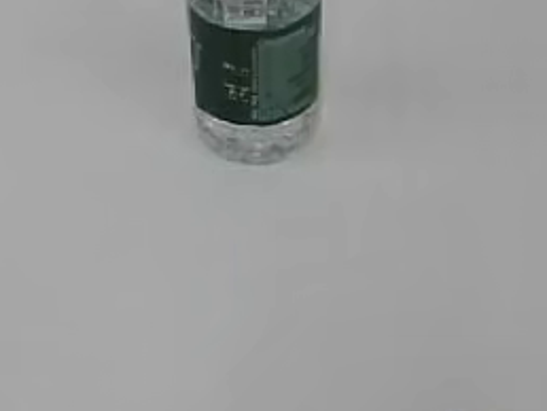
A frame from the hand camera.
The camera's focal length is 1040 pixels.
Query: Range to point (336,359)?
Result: approx. 0.421 m
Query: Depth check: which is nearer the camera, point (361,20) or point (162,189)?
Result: point (162,189)
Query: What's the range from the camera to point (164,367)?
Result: approx. 0.416 m
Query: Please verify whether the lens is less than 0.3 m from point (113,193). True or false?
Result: false
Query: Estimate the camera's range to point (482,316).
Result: approx. 0.437 m
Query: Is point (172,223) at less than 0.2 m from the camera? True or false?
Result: false
